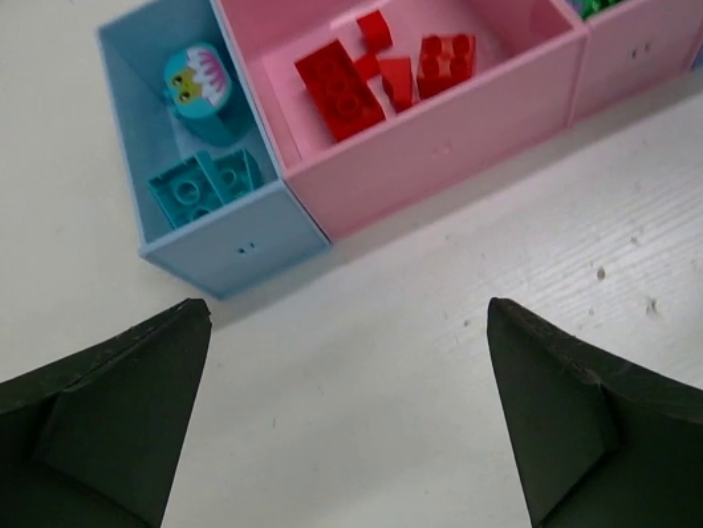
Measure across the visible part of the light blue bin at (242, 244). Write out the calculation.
Actual size ~ 17.9 cm
Opposite edges: (122, 16), (251, 284)
Size in pixels = sqrt((251 - 122)**2 + (284 - 16)**2) = 297 px
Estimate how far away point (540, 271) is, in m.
0.26
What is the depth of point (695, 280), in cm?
24.5
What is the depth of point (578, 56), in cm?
23.7
